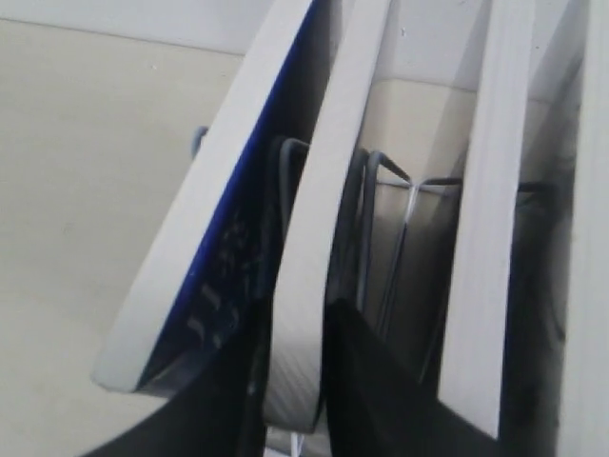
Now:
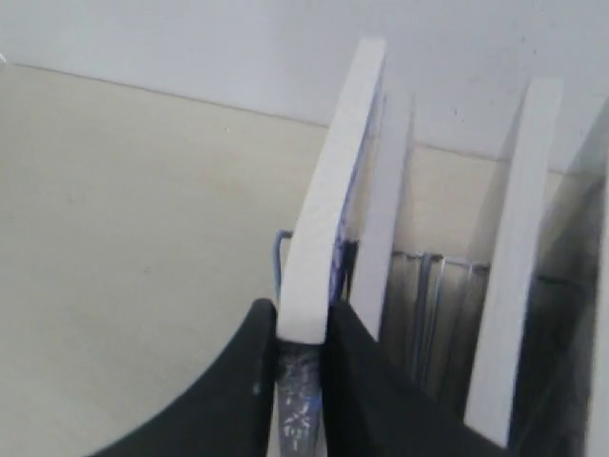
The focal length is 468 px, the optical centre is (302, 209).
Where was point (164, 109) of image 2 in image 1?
[79, 41]
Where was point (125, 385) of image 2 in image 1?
[50, 350]
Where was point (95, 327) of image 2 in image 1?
[13, 290]
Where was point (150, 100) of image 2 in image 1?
[63, 31]
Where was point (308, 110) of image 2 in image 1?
[243, 33]
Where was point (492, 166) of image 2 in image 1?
[446, 91]
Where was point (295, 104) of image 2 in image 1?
[227, 26]
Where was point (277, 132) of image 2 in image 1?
[209, 61]
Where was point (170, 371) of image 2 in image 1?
[100, 332]
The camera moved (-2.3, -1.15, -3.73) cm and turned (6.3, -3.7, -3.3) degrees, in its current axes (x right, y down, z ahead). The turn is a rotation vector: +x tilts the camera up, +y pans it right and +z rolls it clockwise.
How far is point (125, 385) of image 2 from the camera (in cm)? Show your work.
Match in image 1: (50, 350)
Lens distortion: small
Without the rotation = (50, 350) rotated by (-6.3, 3.7, 3.3) degrees = (70, 388)
Shift in x = 70 - 125 = -55 px
Pixels from centre = 70 - 302 = -232 px
Depth = (focal length * move right - pixels from centre * move ahead) / shift = (468 * (-2.3) - (-232) * (-3.73)) / (-55) = (-1076.4 - 865.36) / (-55) = -1941.76 / (-55) = 35.3 cm
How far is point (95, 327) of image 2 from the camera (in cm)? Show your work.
Match in image 1: (13, 290)
Lens distortion: small
Without the rotation = (13, 290) rotated by (-6.3, 3.7, 3.3) degrees = (42, 324)
Shift in x = 42 - 95 = -53 px
Pixels from centre = 42 - 302 = -260 px
Depth = (focal length * move right - pixels from centre * move ahead) / shift = (468 * (-2.3) - (-260) * (-3.73)) / (-53) = (-1076.4 - 969.8) / (-53) = -2046.2 / (-53) = 38.6 cm
